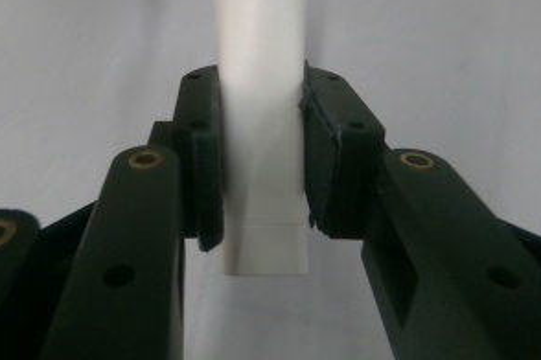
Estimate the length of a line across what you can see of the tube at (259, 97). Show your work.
Actual size ≈ 1.6 cm
Opposite edges: (223, 97), (300, 97)
Size in pixels = 300 − 223 = 77 px
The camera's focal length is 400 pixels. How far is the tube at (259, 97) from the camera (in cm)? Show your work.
Depth = focal length × actual size / size in pixels = 400 × 1.6 / 77 = 8.3 cm
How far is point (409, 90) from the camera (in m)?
0.143
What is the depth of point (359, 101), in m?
0.079
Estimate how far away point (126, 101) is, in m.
0.146
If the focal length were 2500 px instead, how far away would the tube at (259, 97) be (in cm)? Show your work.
Depth = focal length × actual size / size in pixels = 2500 × 1.6 / 77 = 51.9 cm
